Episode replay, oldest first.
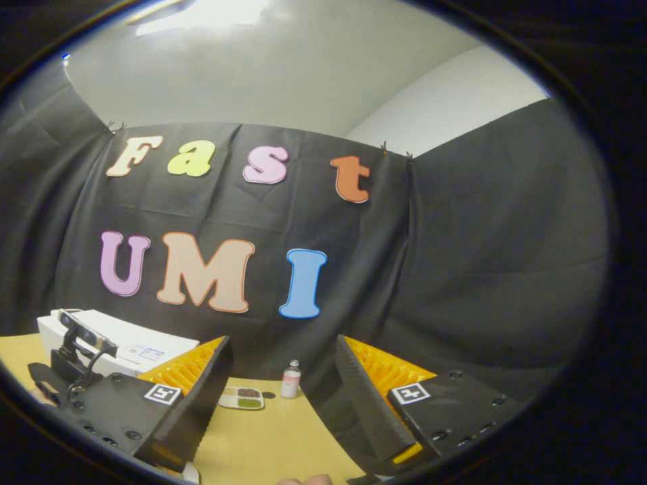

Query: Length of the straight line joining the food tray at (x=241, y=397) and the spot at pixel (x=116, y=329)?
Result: 0.487 meters
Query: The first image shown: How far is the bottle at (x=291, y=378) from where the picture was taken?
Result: 0.599 meters
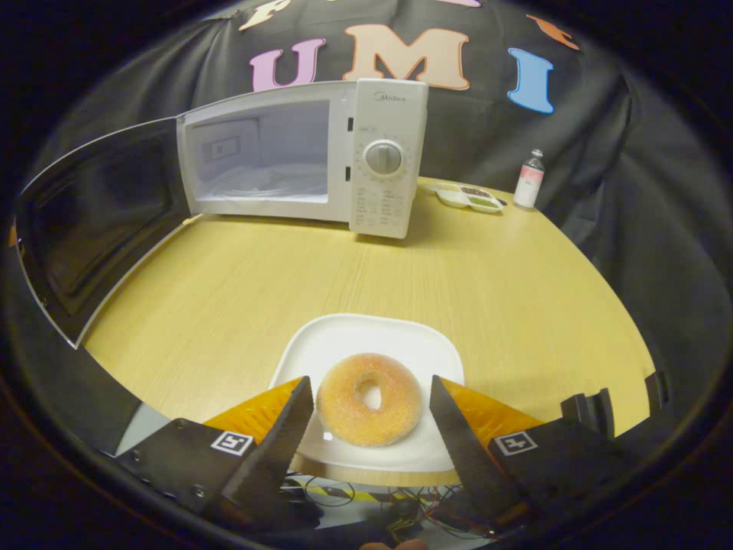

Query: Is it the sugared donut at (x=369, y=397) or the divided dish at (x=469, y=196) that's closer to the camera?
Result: the sugared donut
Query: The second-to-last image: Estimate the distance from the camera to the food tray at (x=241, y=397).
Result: 0.513 meters
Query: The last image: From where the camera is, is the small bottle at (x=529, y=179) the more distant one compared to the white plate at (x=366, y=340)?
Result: yes
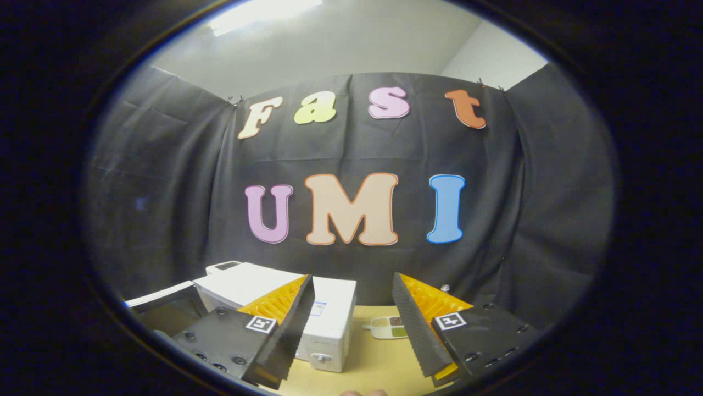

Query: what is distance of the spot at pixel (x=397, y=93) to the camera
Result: 0.644 meters
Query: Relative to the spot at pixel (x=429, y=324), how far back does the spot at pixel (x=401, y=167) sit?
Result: 0.573 meters
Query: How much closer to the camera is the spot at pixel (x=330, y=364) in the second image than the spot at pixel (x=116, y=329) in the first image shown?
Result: 0.171 meters
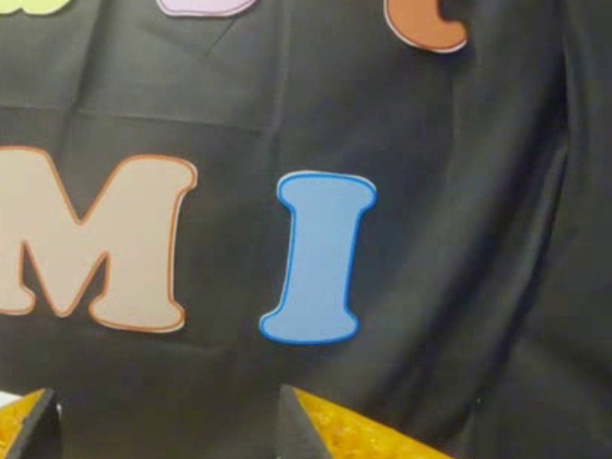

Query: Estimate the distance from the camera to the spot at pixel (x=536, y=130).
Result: 0.755 meters
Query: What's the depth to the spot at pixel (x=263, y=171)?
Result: 0.709 meters
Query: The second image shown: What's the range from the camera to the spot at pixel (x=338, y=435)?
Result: 0.118 meters
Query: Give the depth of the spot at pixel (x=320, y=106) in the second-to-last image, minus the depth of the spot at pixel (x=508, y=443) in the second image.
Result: 0.642 meters
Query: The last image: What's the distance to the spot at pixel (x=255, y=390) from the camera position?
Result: 0.733 meters
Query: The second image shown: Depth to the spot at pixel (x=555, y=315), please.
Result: 0.235 meters
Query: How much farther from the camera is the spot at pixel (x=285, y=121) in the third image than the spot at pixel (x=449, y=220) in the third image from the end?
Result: 0.296 meters
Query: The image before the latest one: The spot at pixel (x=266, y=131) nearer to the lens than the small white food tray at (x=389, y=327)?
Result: no
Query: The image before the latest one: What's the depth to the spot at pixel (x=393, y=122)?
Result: 0.646 meters
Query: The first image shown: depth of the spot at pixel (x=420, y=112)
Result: 0.968 meters
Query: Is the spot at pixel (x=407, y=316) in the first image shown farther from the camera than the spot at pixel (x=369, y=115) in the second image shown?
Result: yes
